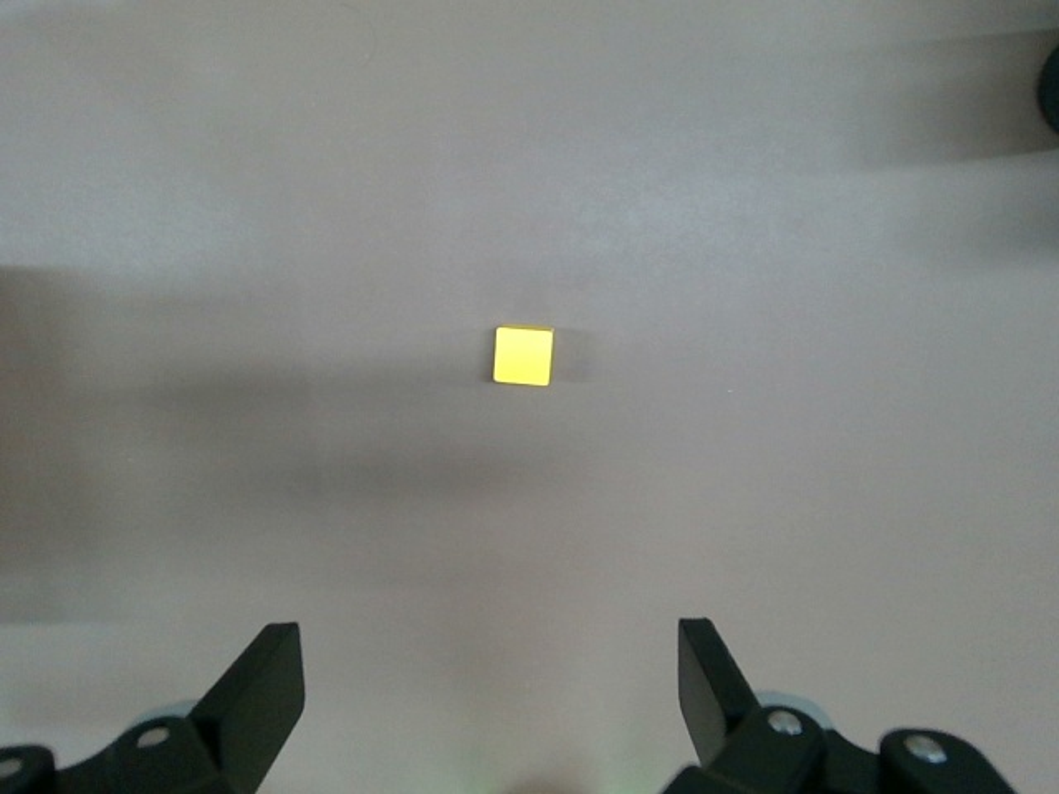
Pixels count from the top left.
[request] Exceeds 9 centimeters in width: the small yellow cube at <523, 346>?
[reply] No
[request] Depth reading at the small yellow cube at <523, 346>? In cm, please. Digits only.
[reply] 57.0
